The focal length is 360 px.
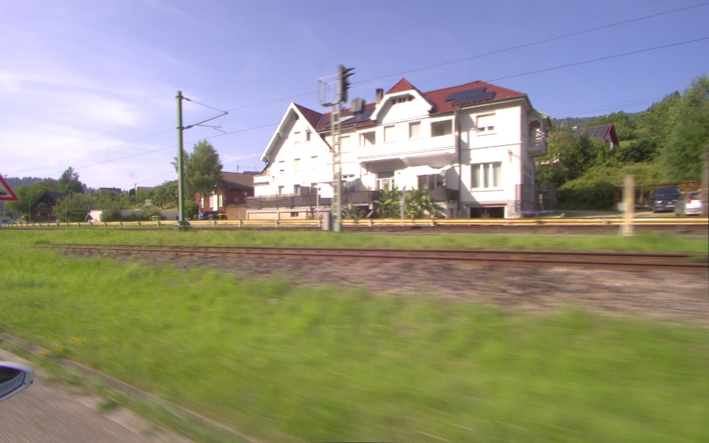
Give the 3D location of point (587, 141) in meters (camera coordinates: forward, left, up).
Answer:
(40.52, -25.97, 9.34)

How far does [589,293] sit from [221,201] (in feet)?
185

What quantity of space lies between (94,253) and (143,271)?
4950mm

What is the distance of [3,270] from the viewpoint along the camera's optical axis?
34.7 feet

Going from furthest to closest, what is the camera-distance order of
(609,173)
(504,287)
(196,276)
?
1. (609,173)
2. (196,276)
3. (504,287)

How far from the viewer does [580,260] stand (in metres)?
5.90

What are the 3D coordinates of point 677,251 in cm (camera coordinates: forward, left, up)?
(752, -668, -47)

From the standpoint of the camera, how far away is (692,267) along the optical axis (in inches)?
203

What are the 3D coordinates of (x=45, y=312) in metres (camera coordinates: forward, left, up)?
(5.53, 4.72, -1.24)

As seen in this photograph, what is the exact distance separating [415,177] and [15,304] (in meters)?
27.6

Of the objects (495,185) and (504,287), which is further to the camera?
(495,185)

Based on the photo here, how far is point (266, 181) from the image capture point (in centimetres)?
4143

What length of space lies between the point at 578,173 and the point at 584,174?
55cm

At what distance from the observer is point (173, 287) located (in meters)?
7.53

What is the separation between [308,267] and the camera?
756cm

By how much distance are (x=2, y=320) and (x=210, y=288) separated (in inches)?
115

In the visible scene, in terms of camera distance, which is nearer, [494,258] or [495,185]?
[494,258]

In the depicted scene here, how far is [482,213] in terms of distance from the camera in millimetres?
29982

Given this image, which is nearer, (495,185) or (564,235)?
(564,235)

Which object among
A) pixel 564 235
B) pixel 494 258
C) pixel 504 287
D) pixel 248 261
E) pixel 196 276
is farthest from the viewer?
pixel 564 235

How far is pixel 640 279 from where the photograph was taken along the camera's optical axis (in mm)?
4955

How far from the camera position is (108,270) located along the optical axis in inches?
385

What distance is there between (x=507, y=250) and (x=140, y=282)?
27.9 feet
